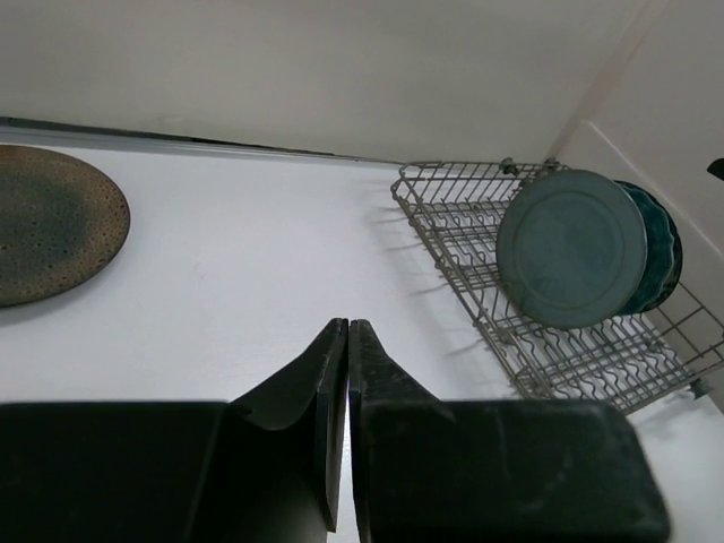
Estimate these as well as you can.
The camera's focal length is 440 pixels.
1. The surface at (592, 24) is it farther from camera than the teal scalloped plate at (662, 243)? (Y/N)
Y
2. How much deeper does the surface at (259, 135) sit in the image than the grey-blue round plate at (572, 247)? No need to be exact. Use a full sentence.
The surface at (259, 135) is farther from the camera than the grey-blue round plate at (572, 247) by 10 cm.
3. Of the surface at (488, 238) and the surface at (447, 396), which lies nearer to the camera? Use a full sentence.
Of the two, the surface at (488, 238) and the surface at (447, 396), the one nearest the camera is the surface at (447, 396).
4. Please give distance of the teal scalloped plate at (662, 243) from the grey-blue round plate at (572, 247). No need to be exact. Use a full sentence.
The actual distance between the teal scalloped plate at (662, 243) and the grey-blue round plate at (572, 247) is close to 11 cm.
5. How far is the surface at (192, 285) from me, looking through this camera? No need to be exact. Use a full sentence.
Measured from the camera, the surface at (192, 285) is 52 cm away.
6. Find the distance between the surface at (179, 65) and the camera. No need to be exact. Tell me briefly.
The surface at (179, 65) is at a depth of 60 cm.
